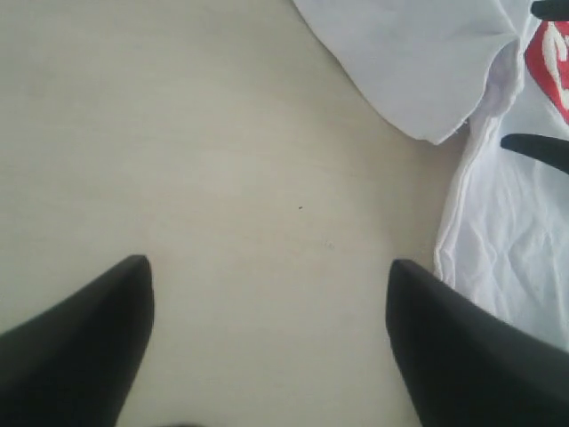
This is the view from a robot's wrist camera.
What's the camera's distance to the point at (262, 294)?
Approximately 21 cm
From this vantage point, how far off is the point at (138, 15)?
Approximately 22 cm
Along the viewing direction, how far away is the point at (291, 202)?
Approximately 23 cm
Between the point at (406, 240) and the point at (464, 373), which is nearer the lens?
The point at (464, 373)
